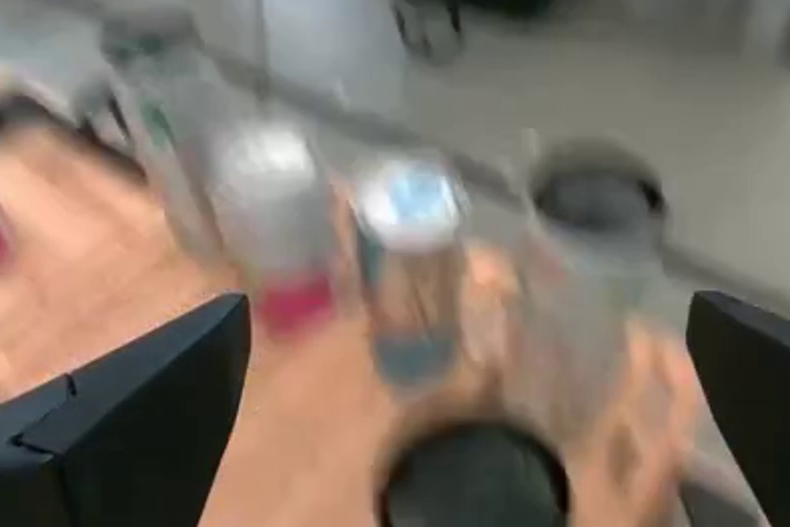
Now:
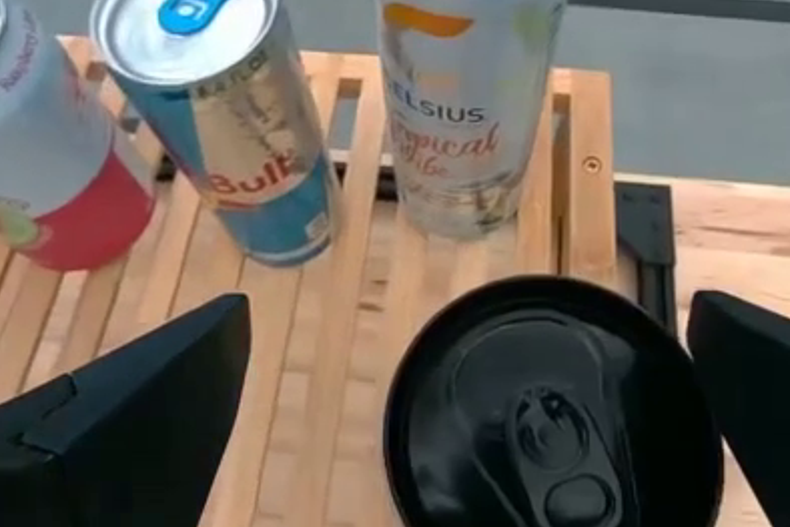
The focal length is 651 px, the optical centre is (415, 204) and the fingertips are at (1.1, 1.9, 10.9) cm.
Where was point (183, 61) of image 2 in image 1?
[393, 229]
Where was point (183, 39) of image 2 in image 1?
[399, 216]
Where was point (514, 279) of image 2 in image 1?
[502, 419]
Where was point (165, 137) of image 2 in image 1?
[363, 271]
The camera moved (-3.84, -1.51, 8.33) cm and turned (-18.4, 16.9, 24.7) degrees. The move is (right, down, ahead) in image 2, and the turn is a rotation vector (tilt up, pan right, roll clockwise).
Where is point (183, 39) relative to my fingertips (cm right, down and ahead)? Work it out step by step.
In image 1: (399, 216)
Lens distortion: small, but the point shifts too little to triangulate reliably
Depth ~ 17.4 cm
Right of the camera = (x - centre x) * depth / focal length = (183 - 415) * 17.4 / 651 = -6.2 cm
Down from the camera = (y - centre y) * depth / focal length = (39 - 204) * 17.4 / 651 = -4.4 cm
Offset = (right, down, depth) - fingertips = (-6.2, -4.4, 17.4) - (1.1, 1.9, 10.9) = (-7.3, -6.3, 6.5) cm
Is that point where the fingertips would close? no
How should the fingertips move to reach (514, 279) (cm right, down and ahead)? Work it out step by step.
In image 1: (502, 419)
Lens distortion: small
With the camera's turn undone = (502, 419) rotated by (18.4, -16.9, -24.7) degrees = (348, 194)
Parallax in x = 348 - 514 = -166 px
Pixels from centre = 348 - 415 = -67 px
Depth = (focal length * move right - pixels from centre * move ahead) / parallax = (651 * (-3.84) - (-67) * 8.33) / (-166) = (-2499.84 - (-558.11)) / (-166) = -1941.73 / (-166) = 11.7 cm
Right of the camera = (x - centre x) * depth / focal length = (514 - 415) * 11.7 / 651 = 1.8 cm
Down from the camera = (y - centre y) * depth / focal length = (279 - 204) * 11.7 / 651 = 1.3 cm
Offset = (right, down, depth) - fingertips = (1.8, 1.3, 11.7) - (1.1, 1.9, 10.9) = (0.7, -0.6, 0.8) cm
Is that point where the fingertips would close? maybe
